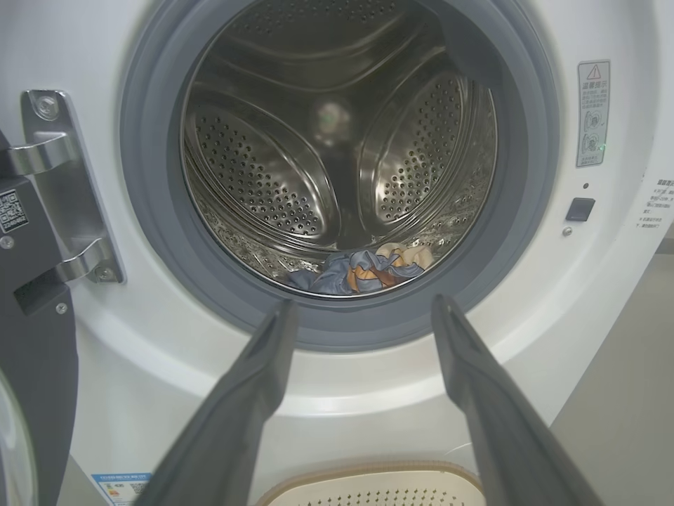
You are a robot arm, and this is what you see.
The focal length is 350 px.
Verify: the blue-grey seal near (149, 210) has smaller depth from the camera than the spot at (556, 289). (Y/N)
Y
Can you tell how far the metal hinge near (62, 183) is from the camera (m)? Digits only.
0.23
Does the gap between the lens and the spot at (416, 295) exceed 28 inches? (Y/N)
N
